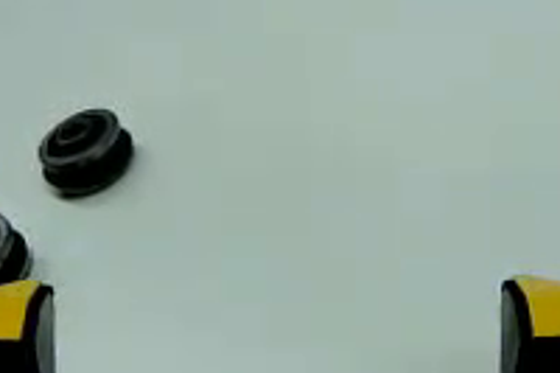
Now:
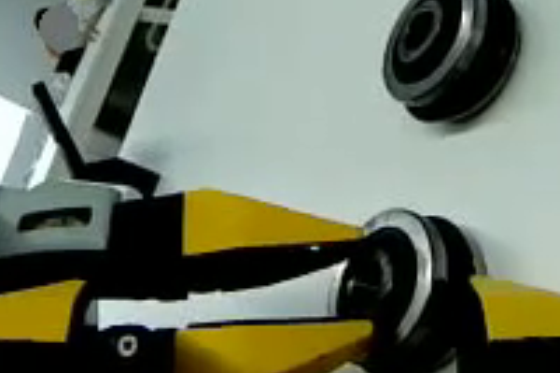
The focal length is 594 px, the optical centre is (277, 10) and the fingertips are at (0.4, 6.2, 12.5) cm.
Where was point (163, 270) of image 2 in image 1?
out of view
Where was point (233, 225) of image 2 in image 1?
out of view
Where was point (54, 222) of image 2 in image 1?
out of view
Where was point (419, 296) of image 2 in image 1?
out of view
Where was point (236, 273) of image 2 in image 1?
out of view
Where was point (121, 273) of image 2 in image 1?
out of view
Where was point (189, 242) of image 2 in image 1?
out of view
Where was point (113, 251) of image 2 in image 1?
out of view
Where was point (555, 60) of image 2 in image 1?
[131, 196]
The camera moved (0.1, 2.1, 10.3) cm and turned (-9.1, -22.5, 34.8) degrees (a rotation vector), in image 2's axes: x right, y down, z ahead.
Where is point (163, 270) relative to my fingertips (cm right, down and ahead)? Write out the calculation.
In image 1: out of view, so can't triangulate
Depth by eye ~ 14.5 cm
Right of the camera ~ -3.0 cm
Down from the camera ~ 6.9 cm
From the fingertips = (right, down, depth) - fingertips = (-3.0, 6.9, 14.5) - (0.4, 6.2, 12.5) = (-3.4, 0.7, 2.0) cm
Would closing now pinch that exact spot? no
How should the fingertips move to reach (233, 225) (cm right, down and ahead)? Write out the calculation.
In image 1: out of view, so can't triangulate
Depth by eye ~ 14.4 cm
Right of the camera ~ -1.1 cm
Down from the camera ~ 5.5 cm
From the fingertips = (right, down, depth) - fingertips = (-1.1, 5.5, 14.4) - (0.4, 6.2, 12.5) = (-1.5, -0.7, 1.9) cm
Would closing now pinch that exact spot? no
